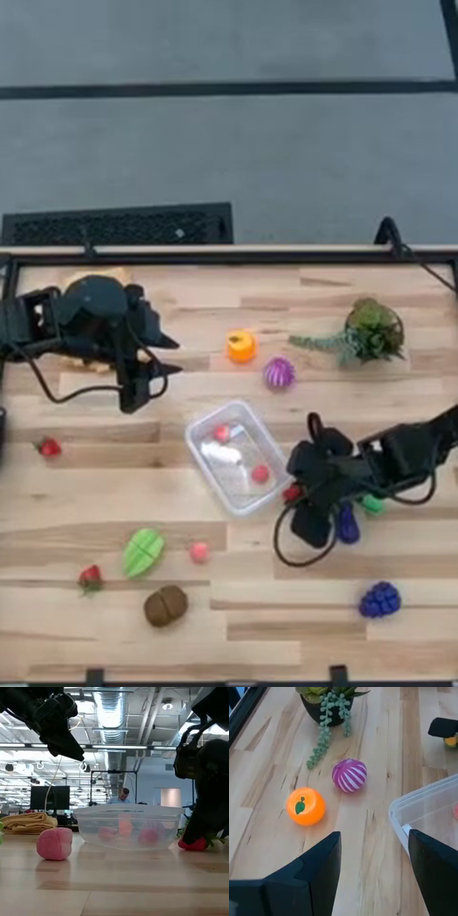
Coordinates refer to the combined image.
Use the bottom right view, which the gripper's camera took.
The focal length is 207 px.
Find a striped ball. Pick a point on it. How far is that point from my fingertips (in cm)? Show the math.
Where the fingertips would meet: at (373, 839), depth ≈ 11.0 cm
Striped ball: at (349, 775), depth ≈ 30.4 cm
Ahead = object depth − fingertip depth = 30.4 − 11.0 = 19.4 cm
Right of the fingertips ≈ -1.8 cm
Down from the fingertips ≈ -6.0 cm
Total distance = √(ahead² + right² + down²) = √(19.4² + (-1.8)² + (-6.0)²) = 20.4 cm
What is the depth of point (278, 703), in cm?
46.1
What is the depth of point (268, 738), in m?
0.403
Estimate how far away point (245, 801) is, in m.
0.328
